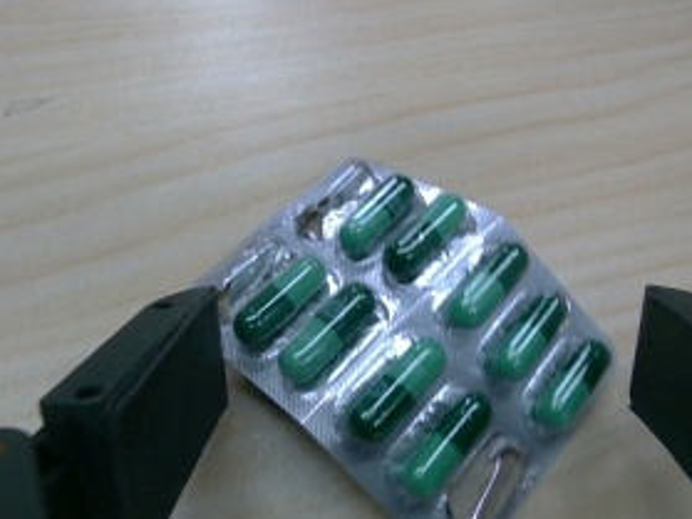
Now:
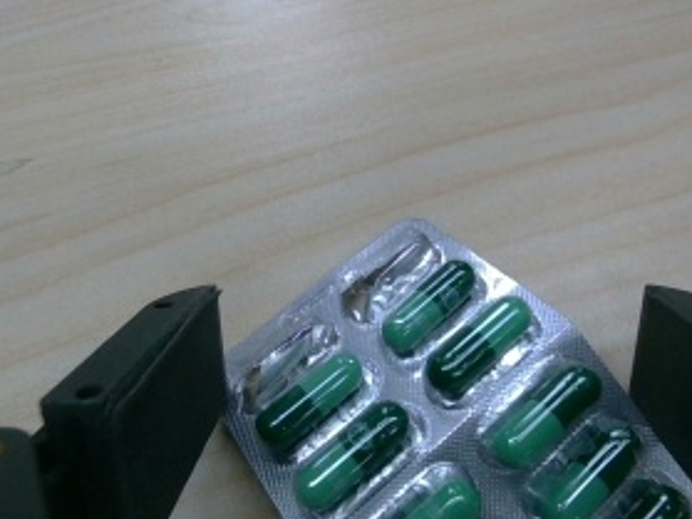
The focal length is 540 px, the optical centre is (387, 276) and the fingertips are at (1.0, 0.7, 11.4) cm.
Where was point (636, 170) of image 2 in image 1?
[607, 138]
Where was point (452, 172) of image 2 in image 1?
[447, 131]
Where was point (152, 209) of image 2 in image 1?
[171, 148]
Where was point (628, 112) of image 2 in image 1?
[600, 92]
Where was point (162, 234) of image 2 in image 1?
[180, 170]
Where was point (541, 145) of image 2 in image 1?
[525, 113]
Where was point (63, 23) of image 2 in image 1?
out of view
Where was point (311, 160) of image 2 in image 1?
[319, 115]
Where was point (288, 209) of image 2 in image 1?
[300, 154]
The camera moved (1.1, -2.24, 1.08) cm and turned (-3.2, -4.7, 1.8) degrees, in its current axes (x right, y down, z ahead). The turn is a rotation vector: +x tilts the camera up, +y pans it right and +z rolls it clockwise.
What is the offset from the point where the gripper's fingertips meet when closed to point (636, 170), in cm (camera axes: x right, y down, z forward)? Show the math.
In image 1: (607, 138)
Lens distortion: small
Without the rotation = (607, 138) rotated by (3.2, 4.7, -1.8) degrees = (660, 91)
Disparity in y = 91 - 170 = -79 px
Pixels from centre = 91 - 276 = -185 px
Depth = (focal length * move down - pixels from centre * move ahead) / disparity = (540 * (-2.24) - (-185) * 1.08) / (-79) = (-1209.6 - (-199.8)) / (-79) = -1009.8 / (-79) = 12.8 cm
Right of the camera = (x - centre x) * depth / focal length = (636 - 387) * 12.8 / 540 = 5.9 cm
Down from the camera = (y - centre y) * depth / focal length = (170 - 276) * 12.8 / 540 = -2.5 cm
Offset = (right, down, depth) - fingertips = (5.9, -2.5, 12.8) - (1.0, 0.7, 11.4) = (4.9, -3.2, 1.4) cm
Between the fingers? no
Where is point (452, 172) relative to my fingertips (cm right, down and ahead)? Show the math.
In image 1: (447, 131)
Lens distortion: small
Without the rotation = (447, 131) rotated by (3.2, 4.7, -1.8) degrees = (489, 94)
Disparity in y = 94 - 172 = -78 px
Pixels from centre = 94 - 276 = -182 px
Depth = (focal length * move down - pixels from centre * move ahead) / disparity = (540 * (-2.24) - (-182) * 1.08) / (-78) = (-1209.6 - (-196.56)) / (-78) = -1013.04 / (-78) = 13.0 cm
Right of the camera = (x - centre x) * depth / focal length = (452 - 387) * 13.0 / 540 = 1.6 cm
Down from the camera = (y - centre y) * depth / focal length = (172 - 276) * 13.0 / 540 = -2.5 cm
Offset = (right, down, depth) - fingertips = (1.6, -2.5, 13.0) - (1.0, 0.7, 11.4) = (0.6, -3.2, 1.6) cm
Between the fingers? no
